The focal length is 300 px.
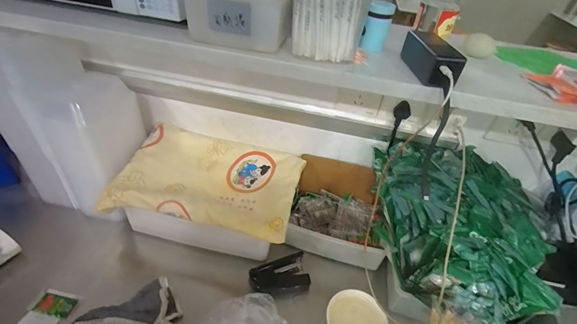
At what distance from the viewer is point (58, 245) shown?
676 mm

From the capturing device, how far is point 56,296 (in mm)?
565

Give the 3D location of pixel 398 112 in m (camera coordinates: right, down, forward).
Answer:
(0.220, -0.100, 0.610)

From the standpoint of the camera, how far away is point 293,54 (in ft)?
1.738

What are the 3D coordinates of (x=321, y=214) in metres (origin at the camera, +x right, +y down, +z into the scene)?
(0.081, 0.130, 0.748)

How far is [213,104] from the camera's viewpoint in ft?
2.258

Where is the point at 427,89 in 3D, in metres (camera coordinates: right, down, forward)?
(0.227, -0.118, 0.494)

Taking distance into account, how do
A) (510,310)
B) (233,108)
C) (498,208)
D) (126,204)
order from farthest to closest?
(233,108), (126,204), (498,208), (510,310)

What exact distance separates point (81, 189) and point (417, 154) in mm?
729

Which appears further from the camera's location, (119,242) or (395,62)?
(119,242)

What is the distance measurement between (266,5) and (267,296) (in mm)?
492

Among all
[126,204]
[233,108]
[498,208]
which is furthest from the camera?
[233,108]

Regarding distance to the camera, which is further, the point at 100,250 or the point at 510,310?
the point at 100,250

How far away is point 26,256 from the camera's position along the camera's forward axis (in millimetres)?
650

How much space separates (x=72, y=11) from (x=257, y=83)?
375mm

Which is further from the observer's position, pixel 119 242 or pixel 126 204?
pixel 119 242

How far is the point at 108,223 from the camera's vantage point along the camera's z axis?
2.311 feet

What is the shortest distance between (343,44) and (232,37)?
0.189 m

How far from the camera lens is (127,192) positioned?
0.588 meters

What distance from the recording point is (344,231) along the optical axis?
0.714 meters

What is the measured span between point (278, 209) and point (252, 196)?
0.074m

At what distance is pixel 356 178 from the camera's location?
74.2 centimetres

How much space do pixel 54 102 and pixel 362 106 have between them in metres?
0.578
